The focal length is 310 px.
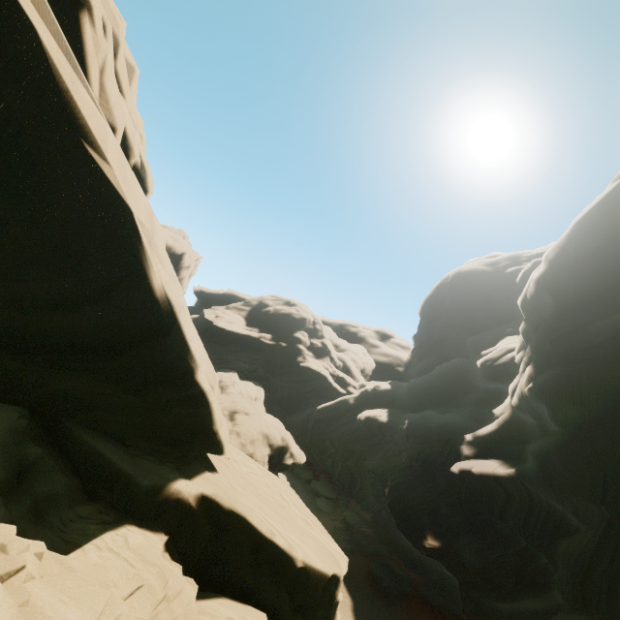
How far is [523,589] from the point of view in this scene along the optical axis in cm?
1842

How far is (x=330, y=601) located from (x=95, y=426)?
809 cm

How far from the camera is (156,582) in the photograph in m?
5.04

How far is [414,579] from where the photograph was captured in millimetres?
27312

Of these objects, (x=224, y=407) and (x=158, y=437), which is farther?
(x=224, y=407)

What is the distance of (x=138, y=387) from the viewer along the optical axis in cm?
638

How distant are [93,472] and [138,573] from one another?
8.80 feet

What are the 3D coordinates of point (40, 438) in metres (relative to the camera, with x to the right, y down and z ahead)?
(-5.77, 2.74, 6.63)

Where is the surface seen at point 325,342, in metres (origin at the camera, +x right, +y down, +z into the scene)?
(3.29, 6.69, 63.88)

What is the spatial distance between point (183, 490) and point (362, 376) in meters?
70.8

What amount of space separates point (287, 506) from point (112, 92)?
13.7 metres

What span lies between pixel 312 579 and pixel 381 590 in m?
25.5

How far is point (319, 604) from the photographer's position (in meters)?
8.50

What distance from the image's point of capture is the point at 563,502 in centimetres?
1755

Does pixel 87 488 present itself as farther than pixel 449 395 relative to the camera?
No

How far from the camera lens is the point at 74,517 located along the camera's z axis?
5637 mm

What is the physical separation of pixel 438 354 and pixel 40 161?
72.3 m

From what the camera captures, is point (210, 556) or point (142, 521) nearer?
point (142, 521)

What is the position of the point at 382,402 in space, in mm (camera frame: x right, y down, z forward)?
(11801, 15127, 50688)

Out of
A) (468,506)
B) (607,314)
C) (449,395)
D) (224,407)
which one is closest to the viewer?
(607,314)

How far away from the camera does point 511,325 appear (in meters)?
46.8

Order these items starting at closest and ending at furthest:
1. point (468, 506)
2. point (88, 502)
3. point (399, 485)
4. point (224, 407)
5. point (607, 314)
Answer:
point (88, 502) → point (607, 314) → point (468, 506) → point (399, 485) → point (224, 407)

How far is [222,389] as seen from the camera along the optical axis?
1545 inches
